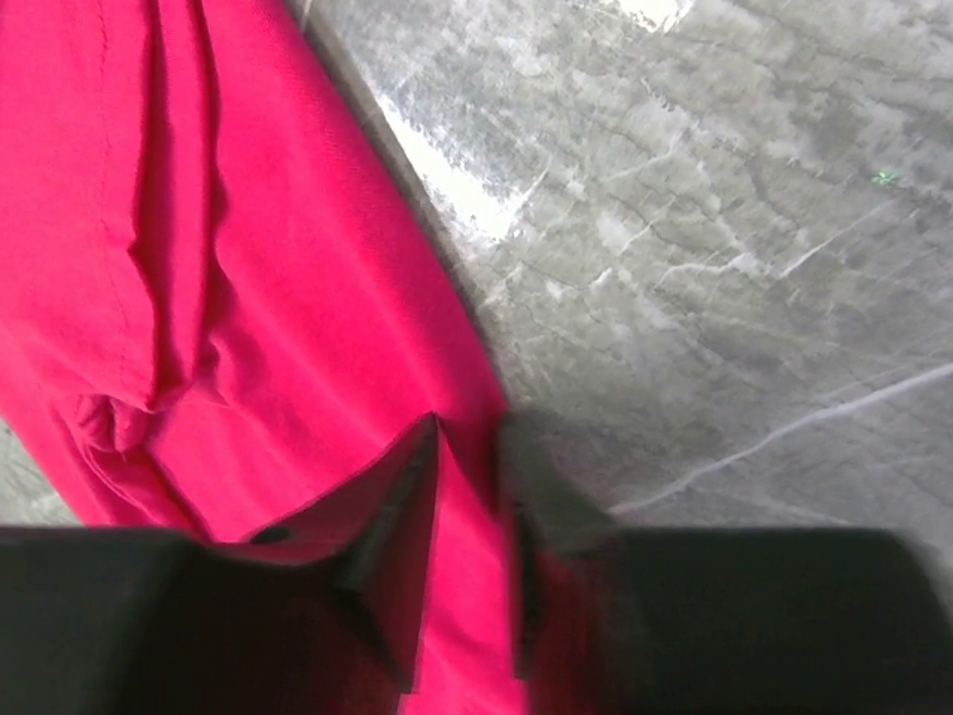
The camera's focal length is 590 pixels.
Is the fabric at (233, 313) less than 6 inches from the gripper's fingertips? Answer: Yes
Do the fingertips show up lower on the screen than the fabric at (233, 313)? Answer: Yes
